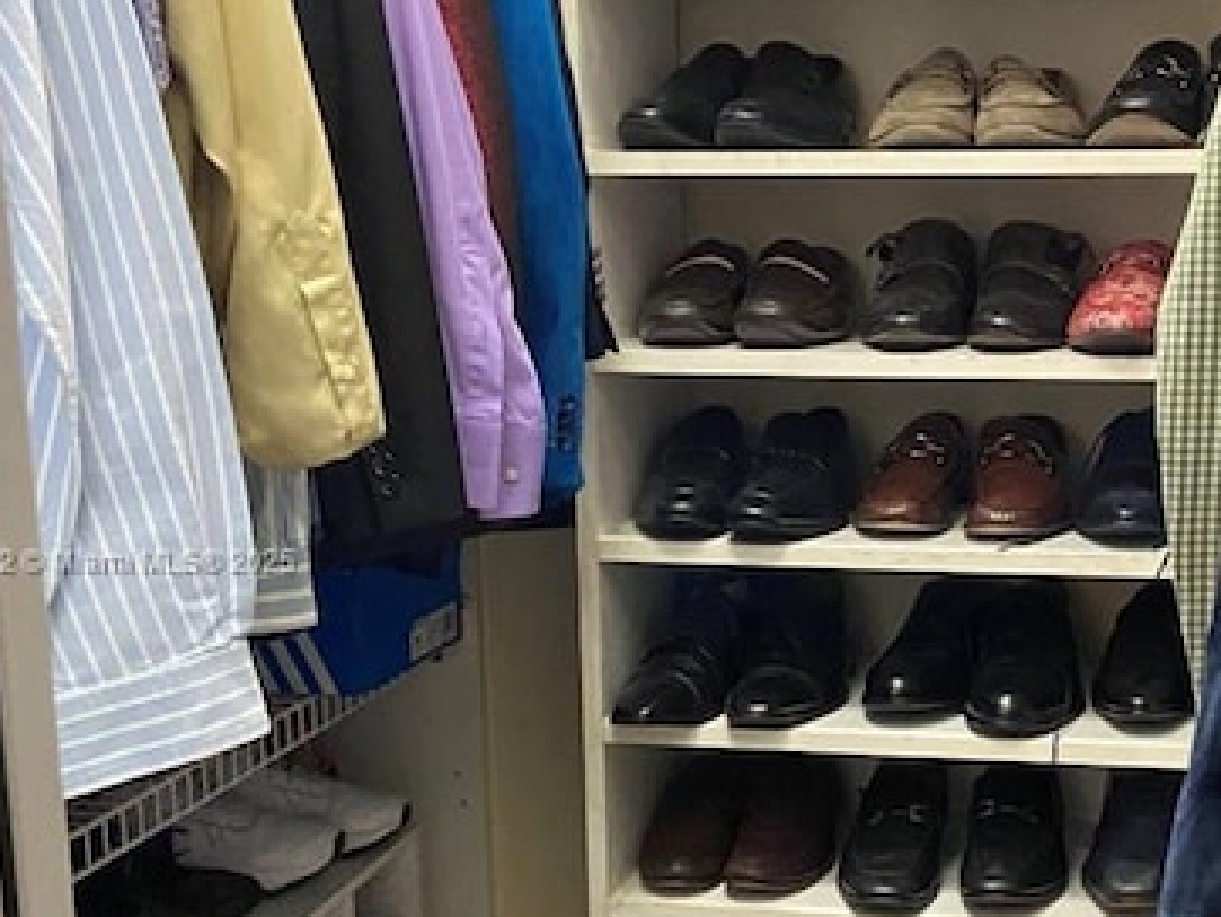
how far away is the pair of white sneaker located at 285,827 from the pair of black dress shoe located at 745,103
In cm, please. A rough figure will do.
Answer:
approx. 86 cm
